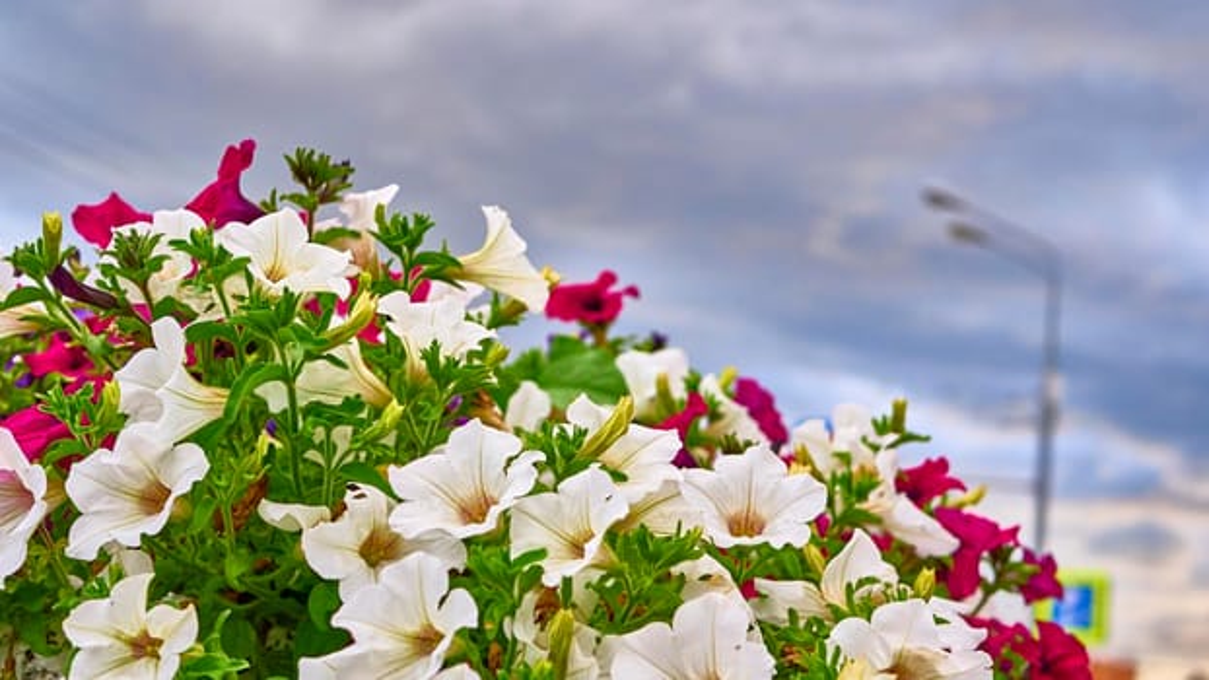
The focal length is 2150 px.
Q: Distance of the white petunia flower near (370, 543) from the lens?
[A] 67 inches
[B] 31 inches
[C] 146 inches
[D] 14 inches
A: B
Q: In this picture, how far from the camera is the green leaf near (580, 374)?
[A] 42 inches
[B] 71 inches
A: A
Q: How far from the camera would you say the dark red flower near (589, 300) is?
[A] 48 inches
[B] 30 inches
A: A
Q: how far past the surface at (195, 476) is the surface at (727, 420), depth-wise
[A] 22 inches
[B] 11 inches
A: B
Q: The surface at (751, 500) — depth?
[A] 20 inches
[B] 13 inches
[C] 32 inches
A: C
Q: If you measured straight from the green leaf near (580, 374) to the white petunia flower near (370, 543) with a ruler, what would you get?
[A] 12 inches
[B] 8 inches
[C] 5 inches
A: A
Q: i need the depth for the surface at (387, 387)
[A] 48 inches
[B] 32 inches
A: B
